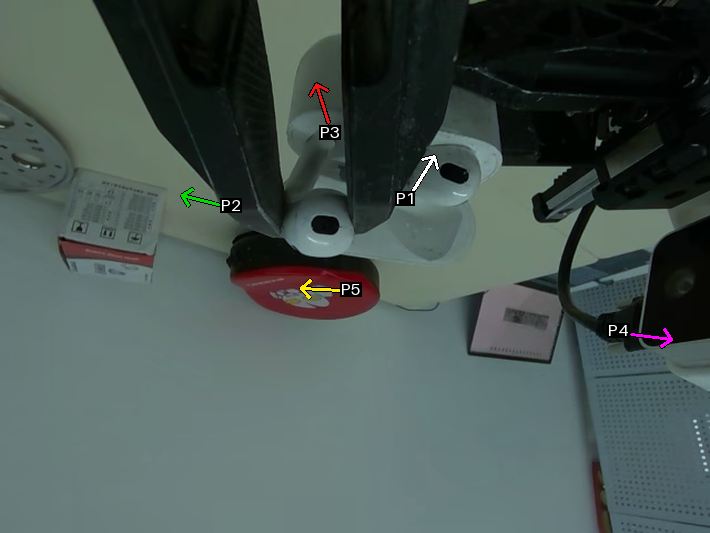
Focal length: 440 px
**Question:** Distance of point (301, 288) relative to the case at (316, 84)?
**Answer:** The straight-line distance between the case at (316, 84) and point (301, 288) is 50.8 centimeters.

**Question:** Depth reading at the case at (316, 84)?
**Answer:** The camera is separated from the case at (316, 84) by 10.4 centimeters.

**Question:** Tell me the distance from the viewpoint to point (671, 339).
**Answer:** Point (671, 339) lies at roughly 12.1 centimeters from the camera.

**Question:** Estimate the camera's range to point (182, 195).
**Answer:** Point (182, 195) has a depth from the camera of 51.5 centimeters.

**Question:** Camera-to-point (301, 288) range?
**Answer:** Looking through the camera, point (301, 288) is about 60.2 centimeters away.

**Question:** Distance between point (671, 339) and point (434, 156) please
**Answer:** In the real scene, point (671, 339) and point (434, 156) are separated by 8.7 centimeters, point to point.

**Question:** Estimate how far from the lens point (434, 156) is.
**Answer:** Point (434, 156) has a depth from the camera of 10.6 centimeters.

